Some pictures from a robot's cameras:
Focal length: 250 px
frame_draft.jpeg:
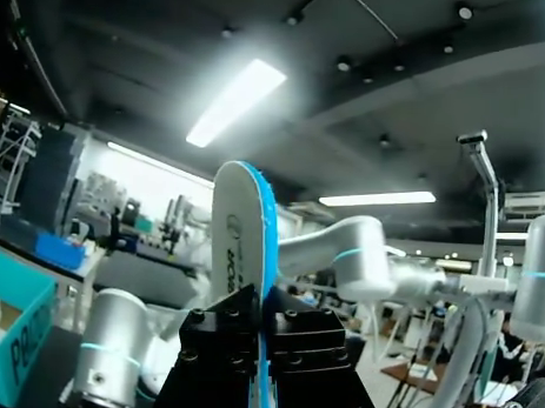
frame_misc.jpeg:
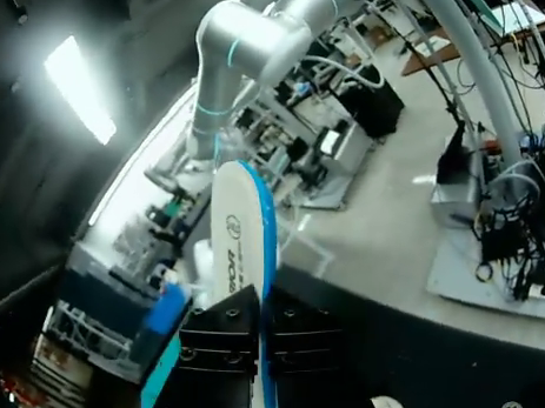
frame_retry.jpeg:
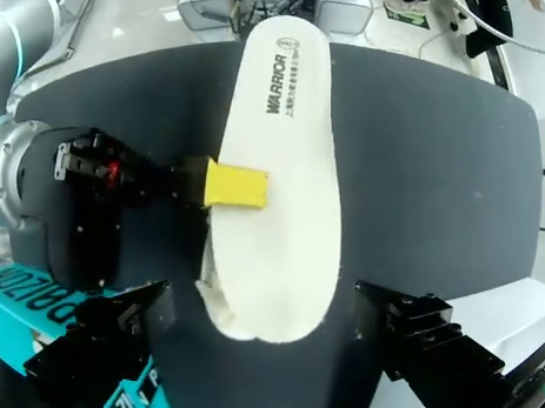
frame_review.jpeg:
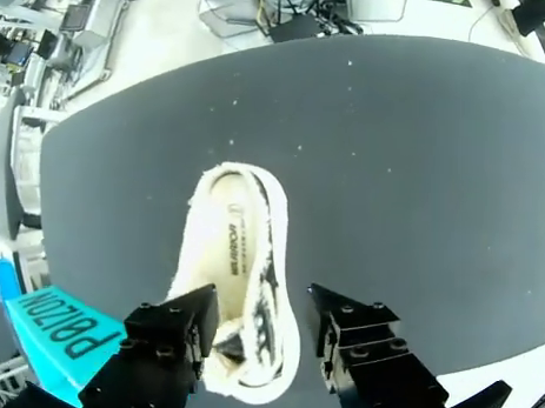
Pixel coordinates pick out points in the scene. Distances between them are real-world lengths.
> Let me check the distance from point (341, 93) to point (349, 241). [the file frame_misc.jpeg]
around 1.23 meters
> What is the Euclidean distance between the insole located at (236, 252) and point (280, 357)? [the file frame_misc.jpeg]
around 0.06 meters
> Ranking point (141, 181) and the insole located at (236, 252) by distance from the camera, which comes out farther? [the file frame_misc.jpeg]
point (141, 181)
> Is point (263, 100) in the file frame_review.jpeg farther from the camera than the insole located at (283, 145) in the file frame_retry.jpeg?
yep
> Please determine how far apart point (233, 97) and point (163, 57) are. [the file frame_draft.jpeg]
around 1.16 meters
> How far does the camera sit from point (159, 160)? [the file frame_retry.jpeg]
around 0.31 meters
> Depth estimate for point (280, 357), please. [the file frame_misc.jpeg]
around 0.07 meters
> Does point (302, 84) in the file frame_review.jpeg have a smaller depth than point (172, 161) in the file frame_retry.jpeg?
yep
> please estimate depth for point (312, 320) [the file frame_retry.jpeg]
around 0.15 meters
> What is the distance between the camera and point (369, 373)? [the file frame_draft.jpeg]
around 2.31 meters
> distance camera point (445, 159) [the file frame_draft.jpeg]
around 2.79 meters
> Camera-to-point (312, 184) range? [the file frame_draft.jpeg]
around 4.59 meters
